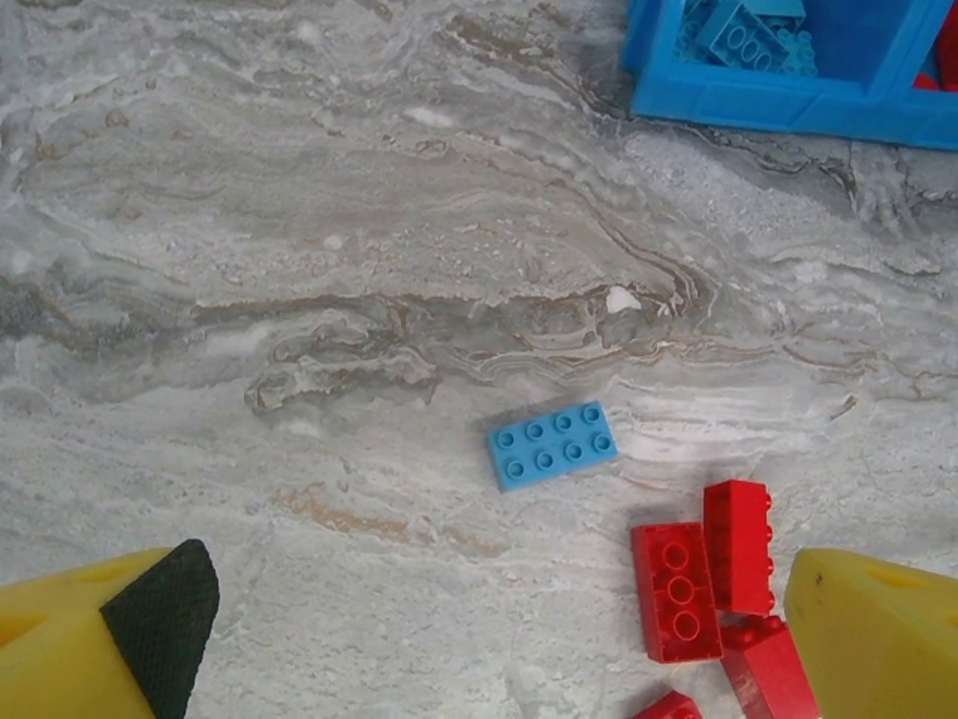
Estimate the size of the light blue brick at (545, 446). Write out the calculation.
Physical size ≈ 6.5 cm
Endpoints: (492, 463), (608, 427)
Apparent size = sqrt((608 - 492)^2 + (463 - 427)^2) = 121 px
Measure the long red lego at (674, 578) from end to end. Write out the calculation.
Physical size ≈ 6.4 cm
Endpoints: (667, 524), (685, 661)
Apparent size = sqrt((685 - 667)^2 + (661 - 524)^2) = 138 px
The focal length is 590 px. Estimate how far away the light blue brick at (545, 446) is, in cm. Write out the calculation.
Depth = focal length * physical size / apparent size = 590 * 6.5 / 121 = 31.7 cm
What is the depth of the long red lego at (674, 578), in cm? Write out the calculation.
Depth = focal length * physical size / apparent size = 590 * 6.4 / 138 = 27.4 cm
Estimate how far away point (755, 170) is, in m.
0.408
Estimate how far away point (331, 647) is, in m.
0.285
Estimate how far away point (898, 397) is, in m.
0.358
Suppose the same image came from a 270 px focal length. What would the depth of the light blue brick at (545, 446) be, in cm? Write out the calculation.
Depth = focal length * physical size / apparent size = 270 * 6.5 / 121 = 14.5 cm
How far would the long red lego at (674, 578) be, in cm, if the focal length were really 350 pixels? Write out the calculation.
Depth = focal length * physical size / apparent size = 350 * 6.4 / 138 = 16.2 cm
